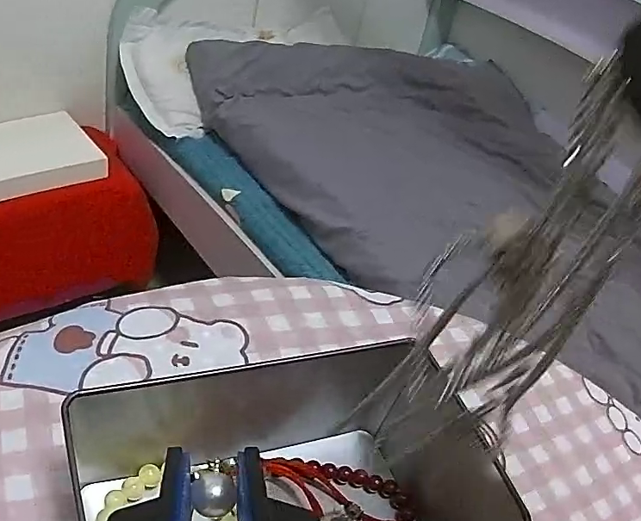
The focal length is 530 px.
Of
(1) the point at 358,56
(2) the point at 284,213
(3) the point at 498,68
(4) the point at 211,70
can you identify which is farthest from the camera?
(3) the point at 498,68

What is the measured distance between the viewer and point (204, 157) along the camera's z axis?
1.025 metres

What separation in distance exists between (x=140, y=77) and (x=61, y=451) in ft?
3.589

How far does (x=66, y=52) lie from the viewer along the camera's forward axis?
43.62 inches

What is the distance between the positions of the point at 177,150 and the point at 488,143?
0.722 meters

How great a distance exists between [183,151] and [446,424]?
94.7 centimetres

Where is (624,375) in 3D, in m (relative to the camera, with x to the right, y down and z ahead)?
(0.480, 0.156, 0.716)

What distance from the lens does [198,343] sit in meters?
0.265

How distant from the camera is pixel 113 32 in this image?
1.146 m

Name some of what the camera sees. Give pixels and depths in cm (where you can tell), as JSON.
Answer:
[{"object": "pale yellow bead bracelet", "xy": [124, 494]}, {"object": "red bead bracelet", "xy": [370, 481]}, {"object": "grey duvet", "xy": [382, 145], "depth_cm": 106.1}, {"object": "open metal tin", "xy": [141, 424], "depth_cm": 17.6}, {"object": "grey pearl", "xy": [212, 496], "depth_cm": 18.9}]

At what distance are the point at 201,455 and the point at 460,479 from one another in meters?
0.107

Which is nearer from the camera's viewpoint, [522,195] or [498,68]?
[522,195]

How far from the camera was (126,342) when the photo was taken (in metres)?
0.254

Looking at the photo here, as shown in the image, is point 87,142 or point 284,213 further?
point 87,142

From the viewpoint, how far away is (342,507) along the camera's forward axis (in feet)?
0.683

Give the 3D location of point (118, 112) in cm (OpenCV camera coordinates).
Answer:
(-47.8, -37.7, 121.0)

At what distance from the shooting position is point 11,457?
18.8cm

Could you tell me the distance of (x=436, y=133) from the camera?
118.0 centimetres
